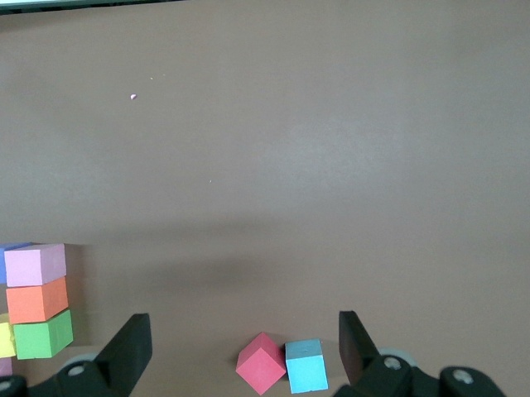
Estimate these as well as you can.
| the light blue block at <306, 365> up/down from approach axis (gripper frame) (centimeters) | 25.3 down |
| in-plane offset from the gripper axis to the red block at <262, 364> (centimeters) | 0.7 to the right, then 24.9 down |
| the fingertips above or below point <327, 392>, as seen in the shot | above |
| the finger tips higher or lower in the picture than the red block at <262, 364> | higher |
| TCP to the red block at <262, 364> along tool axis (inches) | 13.0 |
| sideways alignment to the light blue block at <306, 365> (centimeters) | 7.9 to the right |
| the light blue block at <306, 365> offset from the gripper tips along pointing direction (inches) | 13.0 |
